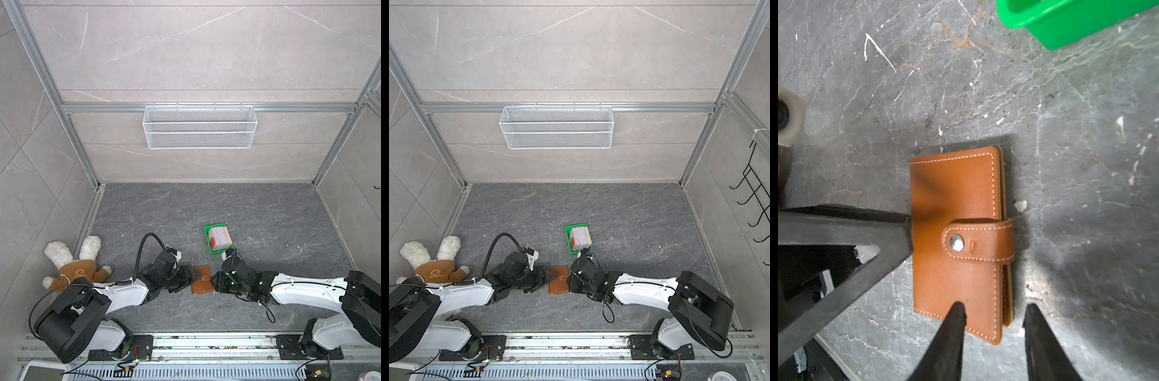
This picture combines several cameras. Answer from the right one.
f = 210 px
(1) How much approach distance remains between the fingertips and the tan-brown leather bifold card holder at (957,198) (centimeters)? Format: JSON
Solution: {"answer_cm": 5.4}
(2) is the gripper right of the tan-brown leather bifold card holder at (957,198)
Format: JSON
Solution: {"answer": true}
